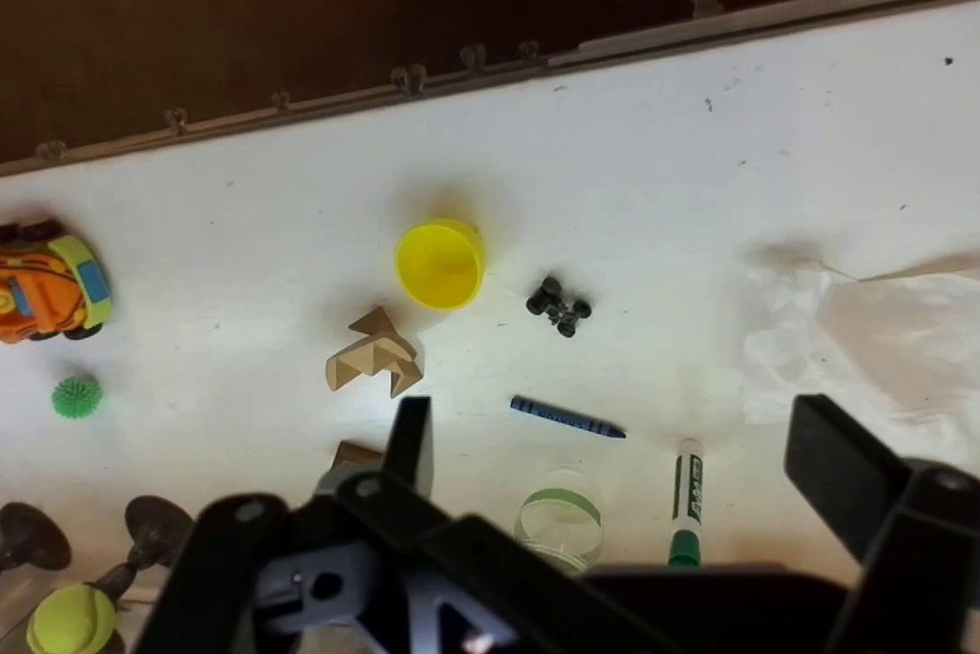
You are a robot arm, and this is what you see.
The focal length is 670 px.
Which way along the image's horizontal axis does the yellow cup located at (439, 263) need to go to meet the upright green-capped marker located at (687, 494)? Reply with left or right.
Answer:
right
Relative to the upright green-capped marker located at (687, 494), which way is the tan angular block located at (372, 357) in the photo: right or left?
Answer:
left
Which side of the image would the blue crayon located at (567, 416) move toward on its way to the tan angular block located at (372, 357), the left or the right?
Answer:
left
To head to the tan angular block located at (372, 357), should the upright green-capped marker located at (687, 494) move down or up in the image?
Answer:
up
